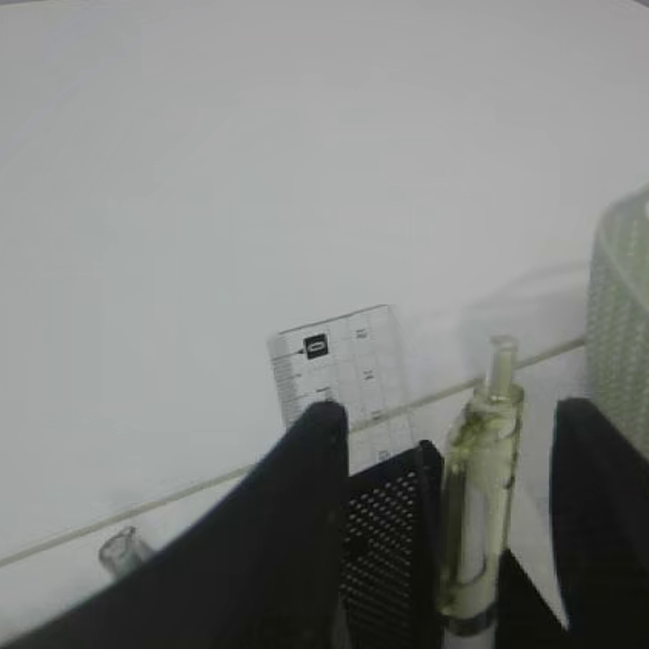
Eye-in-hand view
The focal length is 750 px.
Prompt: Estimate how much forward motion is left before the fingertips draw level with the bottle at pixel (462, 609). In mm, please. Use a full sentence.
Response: Ignoring sideways offset, the bottle at pixel (462, 609) is ahead of the fingertips along the gripper's axis by 26mm.

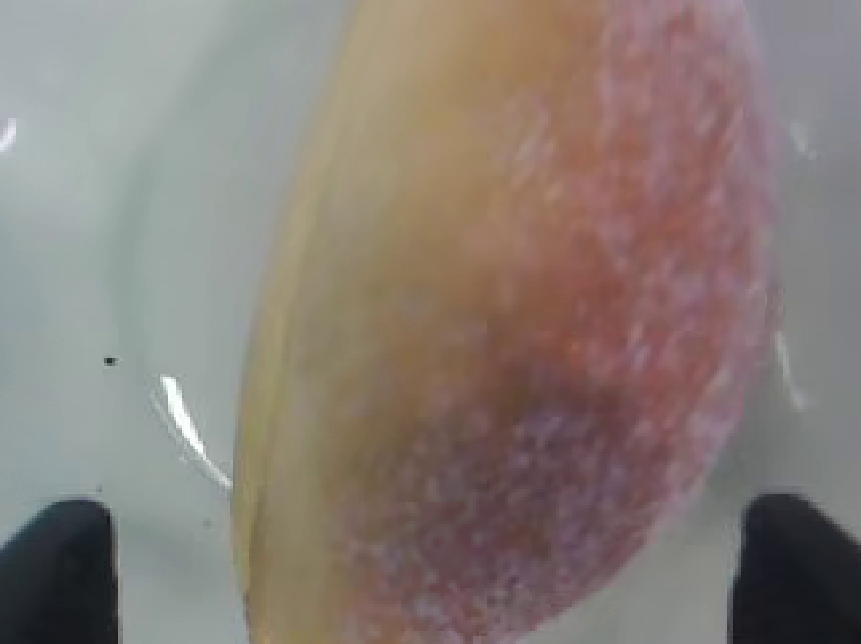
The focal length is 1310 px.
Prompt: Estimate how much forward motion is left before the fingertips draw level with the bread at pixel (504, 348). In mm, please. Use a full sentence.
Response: Ignoring sideways offset, the bread at pixel (504, 348) is ahead of the fingertips along the gripper's axis by 11mm.

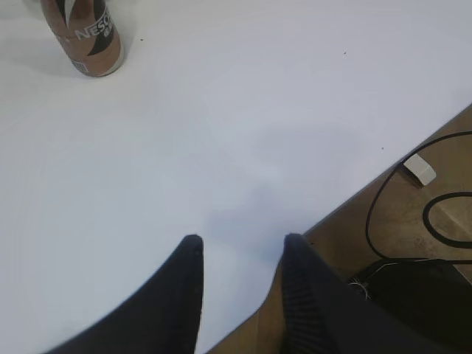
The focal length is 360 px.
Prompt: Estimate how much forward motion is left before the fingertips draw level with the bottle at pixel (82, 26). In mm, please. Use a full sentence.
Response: Ignoring sideways offset, the bottle at pixel (82, 26) is ahead of the fingertips along the gripper's axis by 263mm.

